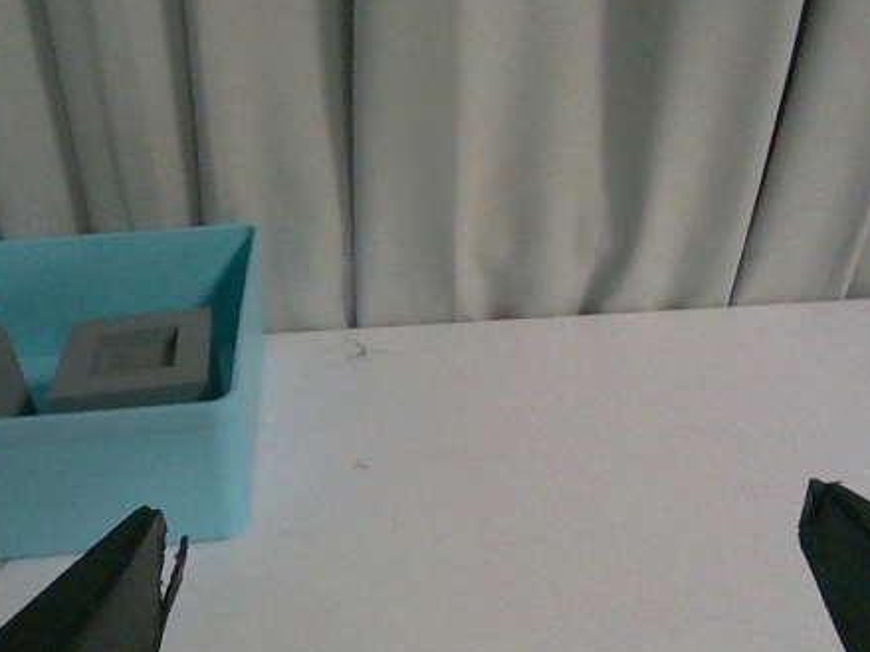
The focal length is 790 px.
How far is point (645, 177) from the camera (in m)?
0.600
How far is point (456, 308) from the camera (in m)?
0.654
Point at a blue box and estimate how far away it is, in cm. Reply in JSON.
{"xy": [179, 460], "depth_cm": 41.7}
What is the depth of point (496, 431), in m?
0.537
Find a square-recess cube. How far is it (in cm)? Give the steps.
Pixel: (143, 357)
Opposite edges: (59, 368), (211, 353)
Apparent size = sqrt((211 - 59)^2 + (368 - 353)^2) = 153 px
Physical size: about 9.0 cm
Depth = focal length * physical size / apparent size = 790 * 9.0 / 153 = 46.5 cm
